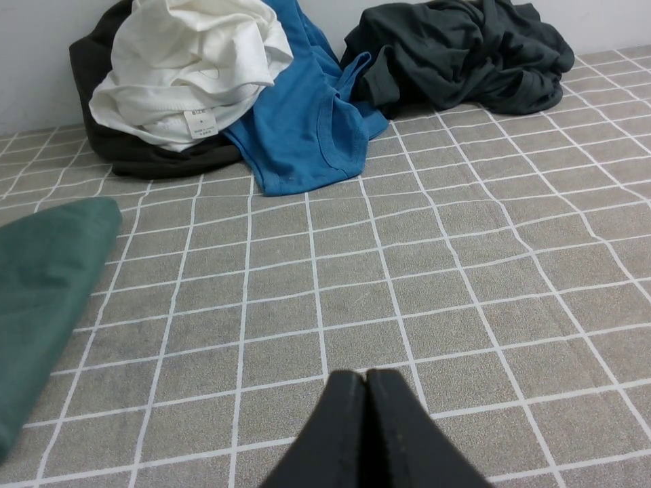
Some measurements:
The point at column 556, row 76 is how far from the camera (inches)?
Somewhere near 24.9 inches.
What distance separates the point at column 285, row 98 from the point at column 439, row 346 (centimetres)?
Approximately 34.6 centimetres.
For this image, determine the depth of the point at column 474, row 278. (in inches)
The depth is 16.0 inches.
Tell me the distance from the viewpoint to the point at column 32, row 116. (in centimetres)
I'd say 79.6 centimetres.
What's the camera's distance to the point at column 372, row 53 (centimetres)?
Maybe 63.0 centimetres.
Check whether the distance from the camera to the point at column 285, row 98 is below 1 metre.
Yes.
